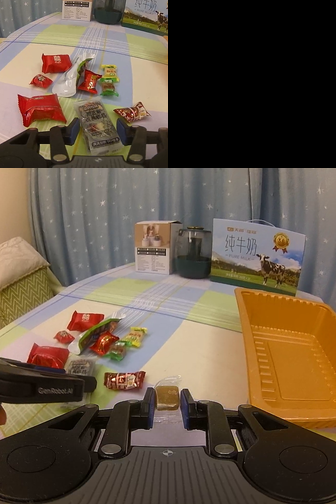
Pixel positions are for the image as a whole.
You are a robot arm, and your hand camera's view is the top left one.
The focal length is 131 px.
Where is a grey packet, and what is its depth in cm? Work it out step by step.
Position in the image: (99, 126)
Edges: (83, 131), (111, 121)
Apparent span = sqrt((111 - 83)**2 + (131 - 121)**2) = 30 px
Actual span ~ 3.8 cm
Distance from the camera = focal length * actual span / apparent span = 131 * 3.8 / 30 = 16.6 cm
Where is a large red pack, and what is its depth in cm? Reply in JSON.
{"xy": [40, 111], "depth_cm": 15.5}
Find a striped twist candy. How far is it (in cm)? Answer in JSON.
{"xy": [132, 113], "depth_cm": 18.2}
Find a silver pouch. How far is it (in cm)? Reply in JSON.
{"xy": [70, 81], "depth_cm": 21.5}
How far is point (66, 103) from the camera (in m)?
0.203
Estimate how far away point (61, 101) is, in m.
0.205
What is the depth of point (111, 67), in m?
0.273
